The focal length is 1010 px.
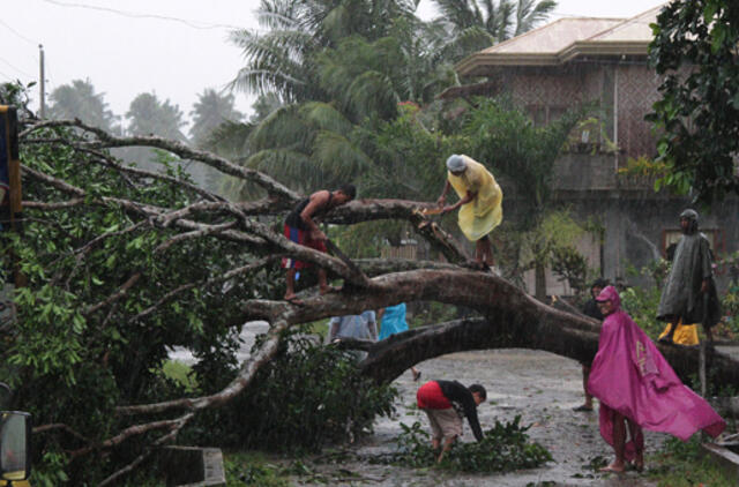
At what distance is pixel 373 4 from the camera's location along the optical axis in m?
33.4

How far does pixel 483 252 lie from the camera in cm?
1116

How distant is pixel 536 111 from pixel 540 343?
16147 mm

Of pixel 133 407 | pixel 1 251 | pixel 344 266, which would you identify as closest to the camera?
pixel 1 251

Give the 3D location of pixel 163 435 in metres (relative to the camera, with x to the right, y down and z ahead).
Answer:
(-1.71, 1.59, 8.36)

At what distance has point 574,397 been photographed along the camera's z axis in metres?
14.3

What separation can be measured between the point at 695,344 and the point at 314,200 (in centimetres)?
614

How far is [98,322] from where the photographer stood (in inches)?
288

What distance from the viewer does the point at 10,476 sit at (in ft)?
12.3

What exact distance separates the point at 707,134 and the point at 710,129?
0.30 ft

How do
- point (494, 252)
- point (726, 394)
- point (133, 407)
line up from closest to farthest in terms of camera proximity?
point (133, 407), point (726, 394), point (494, 252)

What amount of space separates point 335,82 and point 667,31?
2242 cm

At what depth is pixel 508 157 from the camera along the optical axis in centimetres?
2211

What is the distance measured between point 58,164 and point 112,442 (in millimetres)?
2726

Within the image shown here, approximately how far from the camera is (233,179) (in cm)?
3206

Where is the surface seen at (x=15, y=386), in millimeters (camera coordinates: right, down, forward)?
(-2230, 899, 6355)

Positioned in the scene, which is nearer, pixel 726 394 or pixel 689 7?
pixel 689 7

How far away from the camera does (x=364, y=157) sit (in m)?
27.4

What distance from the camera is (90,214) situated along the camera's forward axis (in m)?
7.48

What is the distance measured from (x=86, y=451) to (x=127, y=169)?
10.4 ft

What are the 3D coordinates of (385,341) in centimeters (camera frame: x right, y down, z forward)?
(18, 112, 1159)

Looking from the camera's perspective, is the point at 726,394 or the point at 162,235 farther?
the point at 726,394

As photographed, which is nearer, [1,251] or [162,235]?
[1,251]
